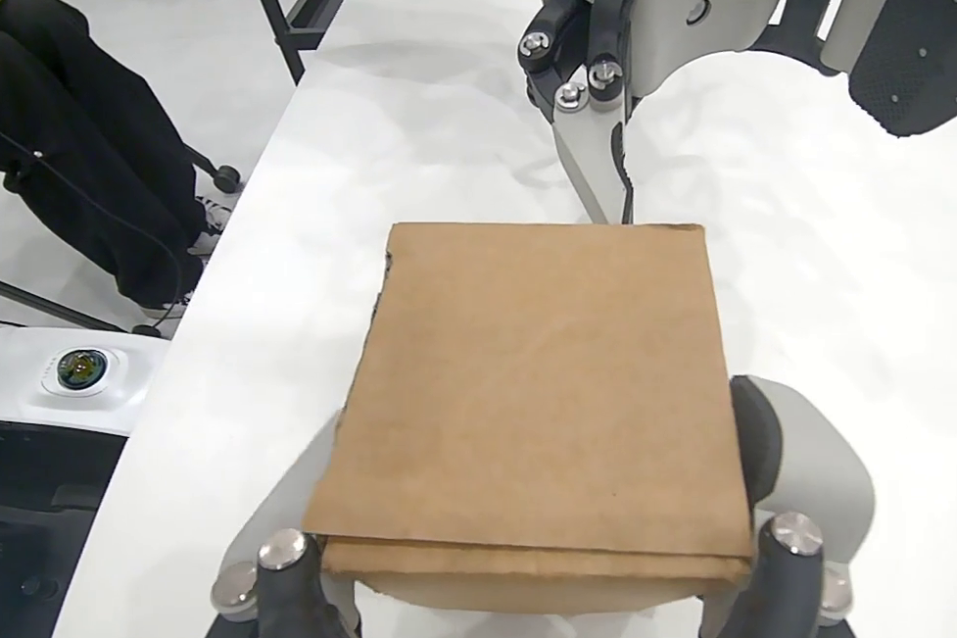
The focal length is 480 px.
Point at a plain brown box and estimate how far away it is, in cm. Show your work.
Position in the image: (538, 447)
Endpoints: (342, 417), (732, 420)
Size in pixels = √((732 - 342)² + (420 - 417)²) = 390 px
True size ≈ 8.0 cm
Distance = focal length · true size / size in pixels = 480 · 8.0 / 390 = 9.8 cm
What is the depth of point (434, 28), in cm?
32.5
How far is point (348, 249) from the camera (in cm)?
23.2
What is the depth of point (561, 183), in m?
0.252
